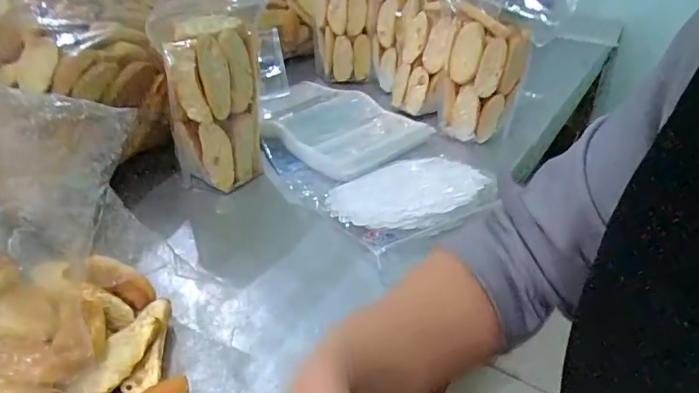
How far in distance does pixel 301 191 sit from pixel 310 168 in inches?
2.04

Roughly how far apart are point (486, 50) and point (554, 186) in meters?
0.45

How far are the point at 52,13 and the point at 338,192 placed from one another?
378 millimetres

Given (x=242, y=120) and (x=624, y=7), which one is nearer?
(x=242, y=120)

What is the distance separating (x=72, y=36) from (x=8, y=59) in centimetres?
6.9

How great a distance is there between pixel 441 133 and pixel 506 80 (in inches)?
4.93

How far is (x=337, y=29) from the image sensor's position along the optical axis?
1.00m

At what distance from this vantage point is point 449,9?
81.4 centimetres

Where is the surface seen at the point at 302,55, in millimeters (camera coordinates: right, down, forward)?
(-115, -346, 1196)

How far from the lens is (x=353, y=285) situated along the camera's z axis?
51.4cm

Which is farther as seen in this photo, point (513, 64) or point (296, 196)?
point (513, 64)

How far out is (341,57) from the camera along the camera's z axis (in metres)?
0.94

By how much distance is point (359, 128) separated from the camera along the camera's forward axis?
74.7cm

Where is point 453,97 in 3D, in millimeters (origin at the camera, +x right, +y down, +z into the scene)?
(167, -157, 777)

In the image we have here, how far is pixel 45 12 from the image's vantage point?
1.740 ft

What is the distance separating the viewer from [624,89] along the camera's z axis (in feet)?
5.01

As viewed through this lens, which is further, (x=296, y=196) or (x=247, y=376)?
(x=296, y=196)

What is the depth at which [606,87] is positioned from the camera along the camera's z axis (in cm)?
148.8

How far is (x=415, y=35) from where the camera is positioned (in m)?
0.83

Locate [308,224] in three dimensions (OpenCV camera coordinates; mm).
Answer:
(-50, 33, 585)

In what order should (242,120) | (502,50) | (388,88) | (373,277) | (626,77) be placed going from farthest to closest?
(626,77), (388,88), (502,50), (242,120), (373,277)

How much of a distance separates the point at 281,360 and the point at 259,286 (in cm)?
9.1

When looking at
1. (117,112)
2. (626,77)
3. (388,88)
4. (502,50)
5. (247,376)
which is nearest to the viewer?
(117,112)
